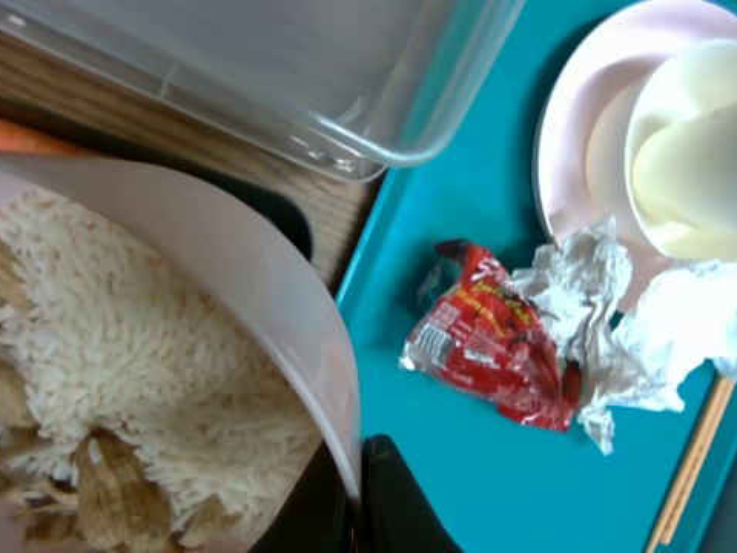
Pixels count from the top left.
**How much farther off is the spot at (676, 480) than the spot at (621, 91)? A rough figure will do. Answer in a sentence.**
The additional distance from the camera to the spot at (676, 480), beyond the spot at (621, 91), is 5 cm.

**How much farther off is the spot at (694, 370) than the spot at (564, 343)? A rough figure will do. Answer in a sentence.**
The additional distance from the camera to the spot at (694, 370), beyond the spot at (564, 343), is 6 cm.

**Tell me the distance from the viewpoint to the spot at (521, 461). A rough figure will do. Answer in a sentence.**
The estimated depth of the spot at (521, 461) from the camera is 32 cm.

**Using depth, how far is the spot at (621, 91) from the spot at (521, 461)? A rough figure will do. Answer in a sentence.**
The estimated distance from the spot at (521, 461) to the spot at (621, 91) is 23 cm.

